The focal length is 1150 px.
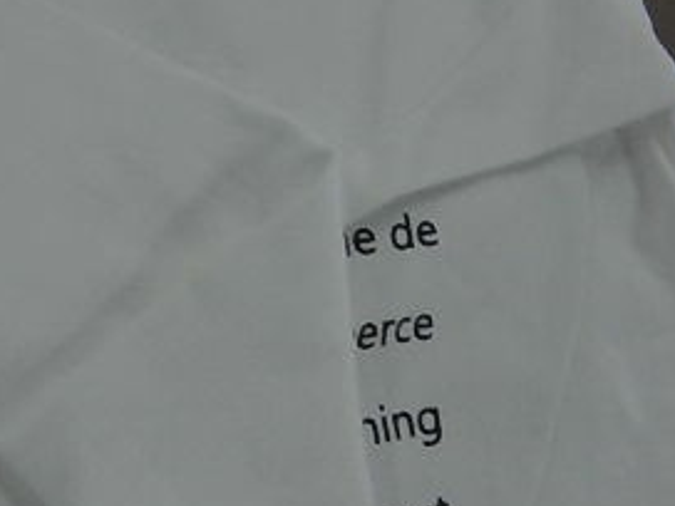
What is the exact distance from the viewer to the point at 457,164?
0.982 ft

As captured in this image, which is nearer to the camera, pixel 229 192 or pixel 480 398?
pixel 229 192

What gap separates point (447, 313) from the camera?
0.954 ft

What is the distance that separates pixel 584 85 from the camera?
1.031 ft

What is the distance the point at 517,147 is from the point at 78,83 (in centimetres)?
12.1

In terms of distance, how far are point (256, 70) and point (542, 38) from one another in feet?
0.29

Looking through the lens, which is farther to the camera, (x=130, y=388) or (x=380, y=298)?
(x=380, y=298)

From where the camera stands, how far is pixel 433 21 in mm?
303

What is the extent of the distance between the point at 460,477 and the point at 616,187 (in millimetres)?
98

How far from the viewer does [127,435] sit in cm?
24.3

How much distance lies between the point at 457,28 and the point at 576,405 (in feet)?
0.34

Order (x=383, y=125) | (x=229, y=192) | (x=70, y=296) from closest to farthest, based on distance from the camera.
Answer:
(x=70, y=296) → (x=229, y=192) → (x=383, y=125)

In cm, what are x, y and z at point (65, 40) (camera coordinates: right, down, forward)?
(-6.0, -4.7, 25.0)

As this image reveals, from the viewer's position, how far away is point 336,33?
0.940 ft

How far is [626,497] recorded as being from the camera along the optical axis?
12.27 inches

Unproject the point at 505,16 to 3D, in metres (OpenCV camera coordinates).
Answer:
(0.046, -0.065, 0.316)

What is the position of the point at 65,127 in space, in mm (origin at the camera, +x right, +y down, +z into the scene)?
(-59, -27, 247)

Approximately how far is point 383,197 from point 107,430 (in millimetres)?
90

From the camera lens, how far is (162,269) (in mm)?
253

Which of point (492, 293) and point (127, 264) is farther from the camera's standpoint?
point (492, 293)

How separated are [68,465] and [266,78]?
10.0 cm

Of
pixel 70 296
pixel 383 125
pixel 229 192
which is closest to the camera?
pixel 70 296

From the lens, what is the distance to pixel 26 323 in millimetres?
237
